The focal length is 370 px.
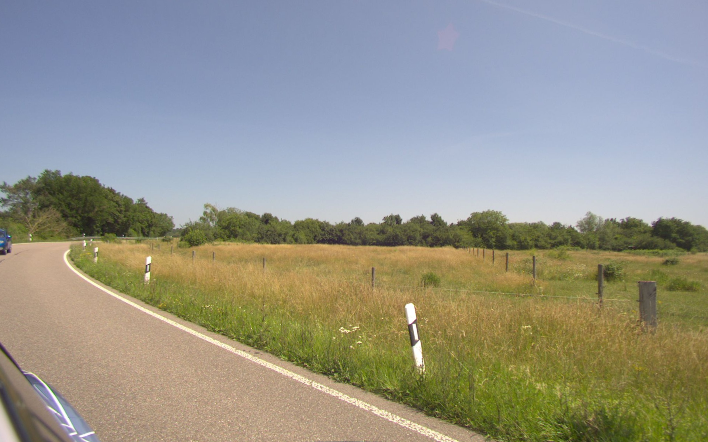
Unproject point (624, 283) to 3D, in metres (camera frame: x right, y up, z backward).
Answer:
(14.36, -3.21, -19.13)

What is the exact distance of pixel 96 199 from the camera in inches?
2854

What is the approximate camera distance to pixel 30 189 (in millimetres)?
65953

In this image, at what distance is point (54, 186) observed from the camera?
224 feet

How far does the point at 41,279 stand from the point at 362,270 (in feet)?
58.3

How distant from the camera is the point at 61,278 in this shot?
12.8 meters

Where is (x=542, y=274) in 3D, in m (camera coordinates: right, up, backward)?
(13.69, -3.78, -25.93)

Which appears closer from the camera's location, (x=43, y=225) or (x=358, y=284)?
(x=358, y=284)

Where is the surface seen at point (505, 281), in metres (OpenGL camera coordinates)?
(7.78, -2.99, -18.25)

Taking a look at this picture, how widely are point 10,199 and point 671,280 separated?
301ft

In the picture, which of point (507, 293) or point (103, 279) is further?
point (507, 293)

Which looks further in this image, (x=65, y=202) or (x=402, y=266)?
(x=65, y=202)

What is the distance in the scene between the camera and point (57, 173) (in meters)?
71.2

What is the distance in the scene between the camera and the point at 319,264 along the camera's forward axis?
107 ft

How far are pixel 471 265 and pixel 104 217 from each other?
241 ft

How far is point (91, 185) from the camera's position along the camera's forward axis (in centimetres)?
7089

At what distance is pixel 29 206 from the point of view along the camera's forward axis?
64.5 meters

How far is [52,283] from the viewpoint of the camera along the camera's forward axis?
37.4ft

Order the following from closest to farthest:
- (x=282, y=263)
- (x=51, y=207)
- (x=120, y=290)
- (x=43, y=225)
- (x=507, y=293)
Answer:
(x=120, y=290), (x=507, y=293), (x=282, y=263), (x=43, y=225), (x=51, y=207)

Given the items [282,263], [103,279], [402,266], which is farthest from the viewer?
[402,266]

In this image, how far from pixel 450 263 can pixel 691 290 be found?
1455 cm

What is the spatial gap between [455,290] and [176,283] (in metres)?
13.2

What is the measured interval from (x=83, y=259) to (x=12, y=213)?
6493cm
